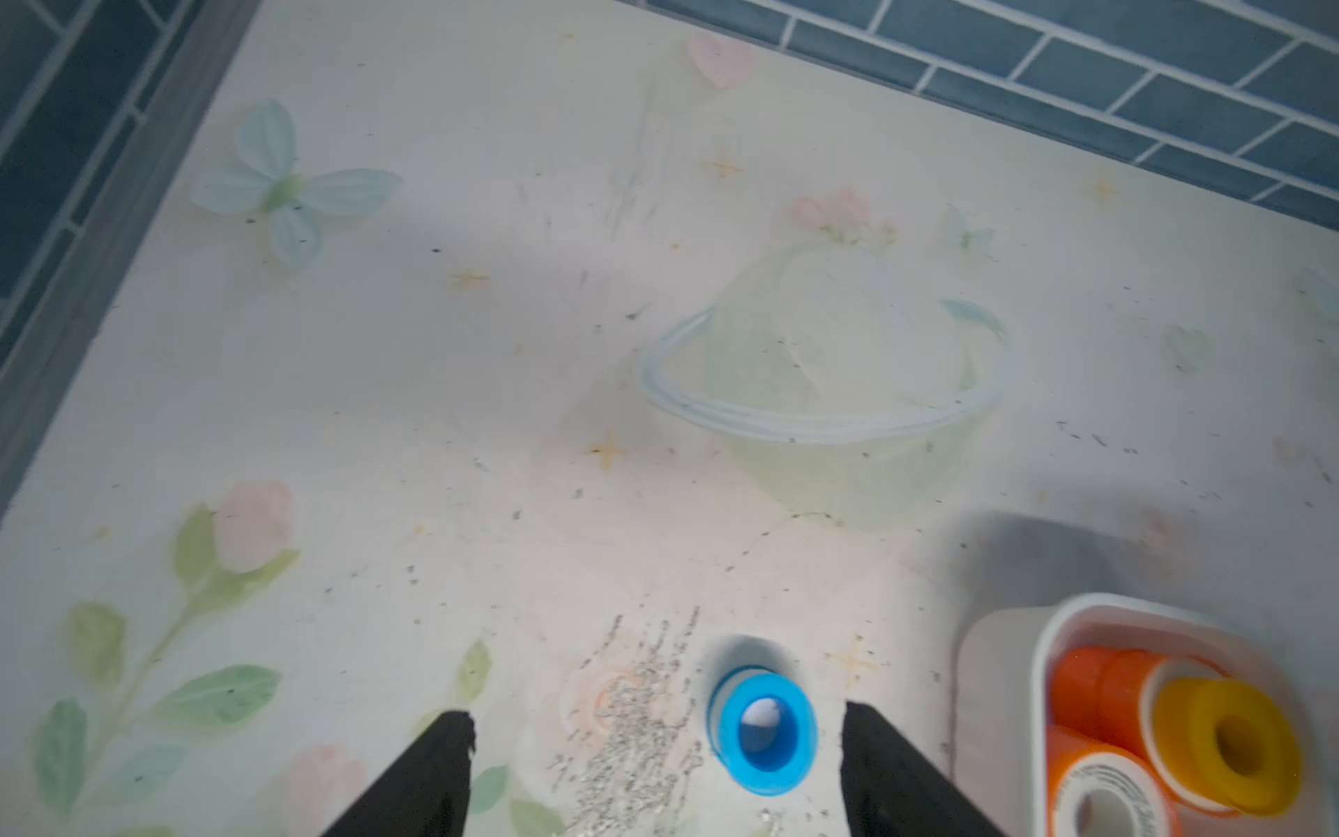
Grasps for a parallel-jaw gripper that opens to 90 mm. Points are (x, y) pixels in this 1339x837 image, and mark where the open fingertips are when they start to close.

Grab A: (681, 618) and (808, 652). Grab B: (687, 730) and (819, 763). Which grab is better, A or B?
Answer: B

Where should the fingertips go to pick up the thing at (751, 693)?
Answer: [[717, 791], [794, 661]]

